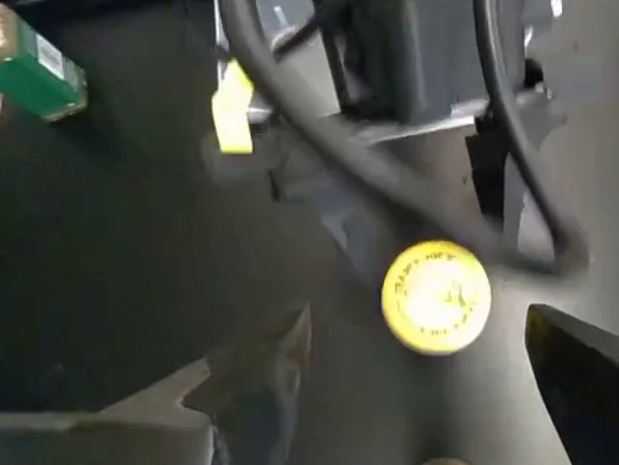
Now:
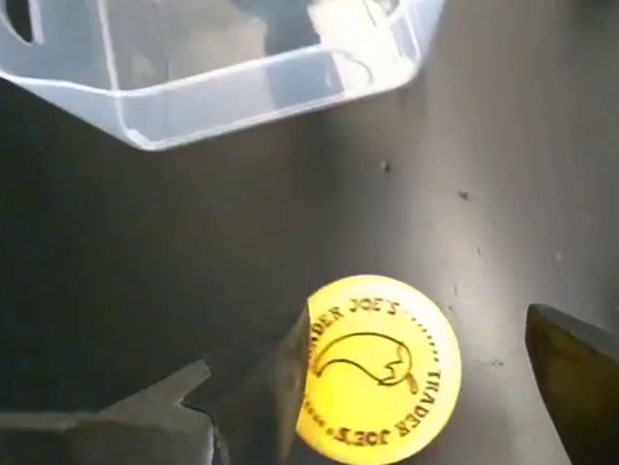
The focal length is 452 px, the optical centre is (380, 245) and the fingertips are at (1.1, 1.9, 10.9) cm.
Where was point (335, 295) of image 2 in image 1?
[414, 254]
